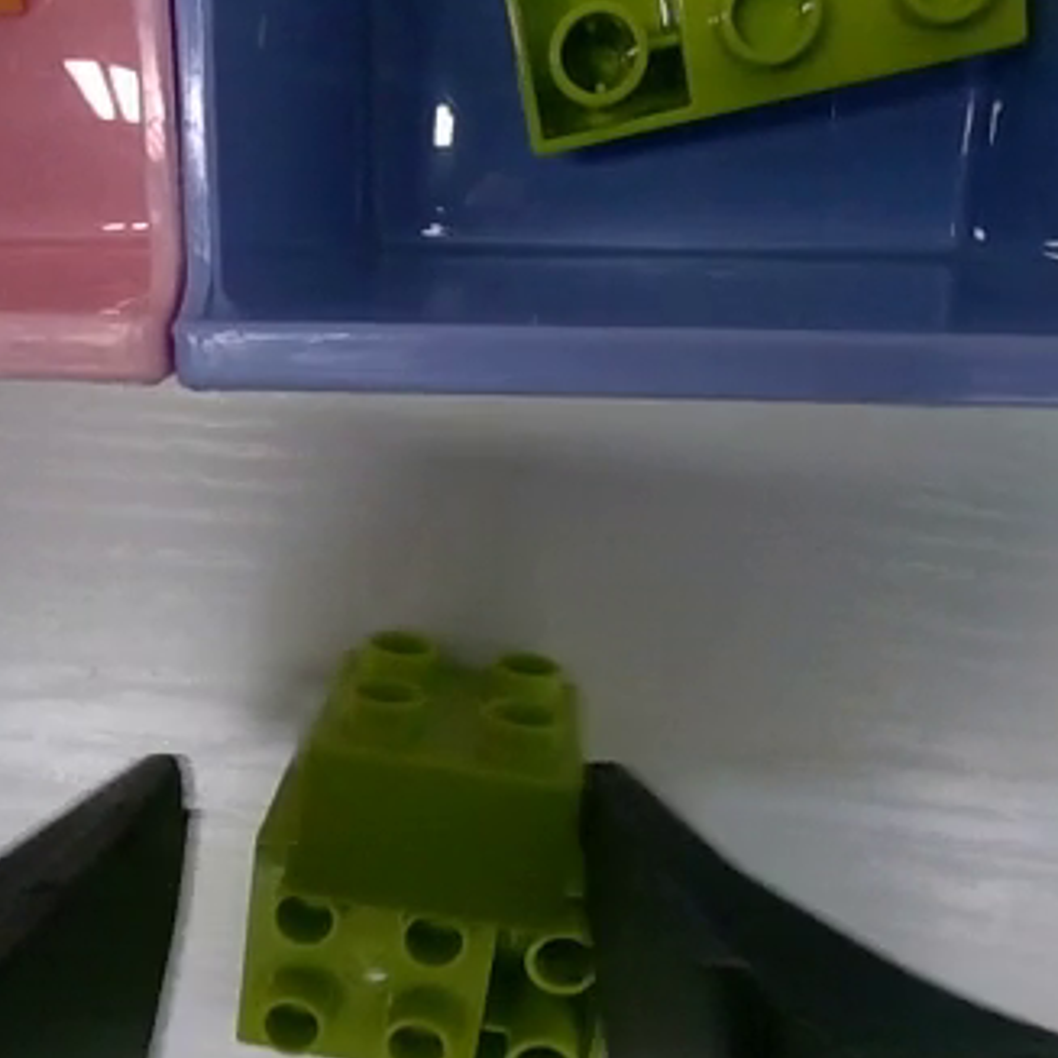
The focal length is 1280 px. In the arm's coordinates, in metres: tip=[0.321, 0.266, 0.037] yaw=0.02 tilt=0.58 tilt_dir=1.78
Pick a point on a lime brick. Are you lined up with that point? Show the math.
Lime brick: at (415, 865)
Spot straight below the gripper: (380, 791)
Error right in the image ≈ 0.005 m
Error up in the image ≈ -0.006 m
Image right, in the arm's axes = (cos(yaw), sin(yaw)) = (cos(0.02), sin(0.02)) = (1.000, 0.020)
Image up, in the arm's axes = (-sin(yaw), cos(yaw)) = (-0.020, 1.000)
Move = error right × image right + error up × image up = 0.005 × (1.000, 0.020) + (-0.006) × (-0.020, 1.000) = (0.005, -0.006) m
New position = tip + move = (0.321, 0.266) + (0.005, -0.006) = (0.326, 0.260) m
Distance to move = √(0.005² + (-0.006)²) = 0.008 m
Lined up (within 0.02 m)? 0.008 < 0.02, so yes
